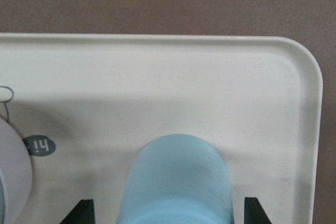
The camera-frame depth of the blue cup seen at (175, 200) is 0.11 m.
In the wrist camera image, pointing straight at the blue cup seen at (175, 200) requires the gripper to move up.
